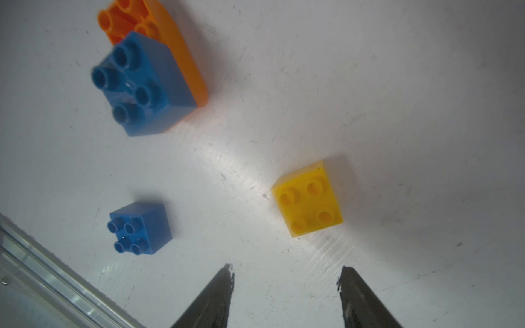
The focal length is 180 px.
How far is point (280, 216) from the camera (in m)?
0.123
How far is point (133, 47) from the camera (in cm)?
7.9
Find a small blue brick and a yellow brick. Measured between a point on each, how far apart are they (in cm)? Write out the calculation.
Small blue brick: at (139, 79), depth ≈ 8.2 cm
Yellow brick: at (301, 190), depth ≈ 9.8 cm
Difference across the image ≈ 8.9 cm
Depth difference = 9.8 - 8.2 = 1.6 cm
Total distance = √(difference across the image² + depth difference²) = √(8.9² + 1.6²) = 9.0 cm
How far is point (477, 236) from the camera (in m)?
0.098
